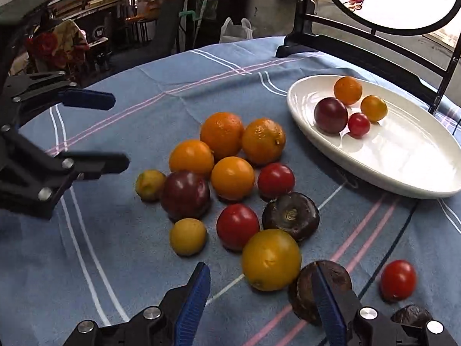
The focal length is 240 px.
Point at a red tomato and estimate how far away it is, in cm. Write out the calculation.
Position in the image: (238, 222)
Endpoints: (221, 242), (251, 209)
Size in pixels = sqrt((251 - 221)^2 + (242 - 209)^2) = 45 px
Actual size ≈ 3.0 cm
Distance = focal length * actual size / size in pixels = 240 * 3.0 / 45 = 16.0 cm
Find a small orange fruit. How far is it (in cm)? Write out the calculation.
Position in the image: (264, 139)
Endpoints: (243, 133), (282, 150)
Size in pixels = sqrt((282 - 243)^2 + (150 - 133)^2) = 43 px
Actual size ≈ 3.8 cm
Distance = focal length * actual size / size in pixels = 240 * 3.8 / 43 = 21.2 cm
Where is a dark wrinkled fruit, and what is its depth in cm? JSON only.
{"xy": [300, 290], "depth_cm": 13.9}
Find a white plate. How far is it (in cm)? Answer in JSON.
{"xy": [407, 154], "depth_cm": 25.4}
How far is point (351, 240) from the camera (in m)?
0.18
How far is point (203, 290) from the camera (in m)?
0.11
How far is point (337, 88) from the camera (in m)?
0.29
